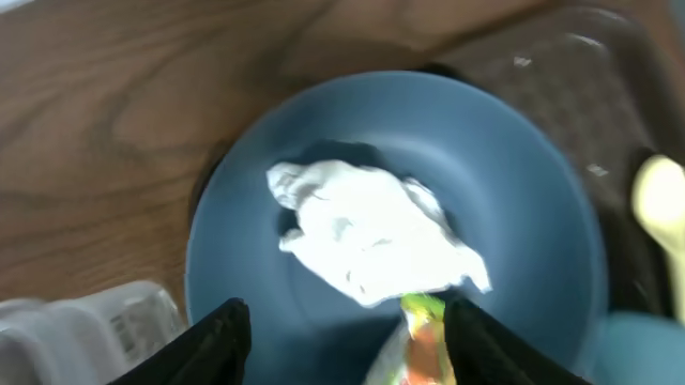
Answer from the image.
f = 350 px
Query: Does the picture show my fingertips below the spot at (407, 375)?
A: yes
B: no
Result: B
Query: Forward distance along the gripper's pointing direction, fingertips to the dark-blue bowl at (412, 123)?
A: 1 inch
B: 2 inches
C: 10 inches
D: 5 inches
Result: D
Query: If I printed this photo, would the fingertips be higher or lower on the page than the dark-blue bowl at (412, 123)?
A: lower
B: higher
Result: A
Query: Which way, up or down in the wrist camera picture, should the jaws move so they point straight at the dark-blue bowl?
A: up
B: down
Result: A
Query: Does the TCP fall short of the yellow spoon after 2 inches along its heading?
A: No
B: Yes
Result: B
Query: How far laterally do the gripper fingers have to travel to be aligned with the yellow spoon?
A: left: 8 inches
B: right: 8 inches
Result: B
